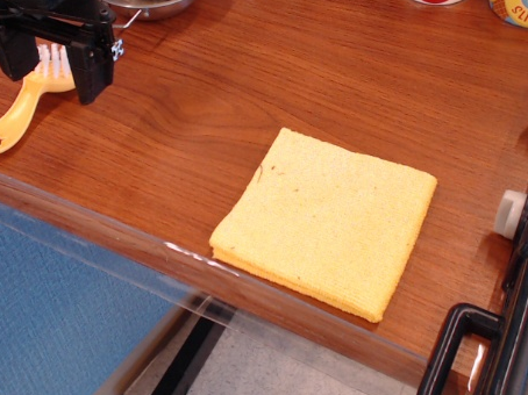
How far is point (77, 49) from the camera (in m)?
0.40
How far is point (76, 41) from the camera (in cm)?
40.4
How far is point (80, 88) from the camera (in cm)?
42.8
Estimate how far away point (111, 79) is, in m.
0.45
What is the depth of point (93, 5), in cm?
40.5
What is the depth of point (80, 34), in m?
0.41
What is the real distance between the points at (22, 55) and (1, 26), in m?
0.03
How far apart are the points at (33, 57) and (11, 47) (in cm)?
2.4
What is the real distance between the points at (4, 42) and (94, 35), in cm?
7.1
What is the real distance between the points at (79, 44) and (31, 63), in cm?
8.1
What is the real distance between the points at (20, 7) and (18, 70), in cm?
6.5
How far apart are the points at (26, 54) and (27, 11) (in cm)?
6.3
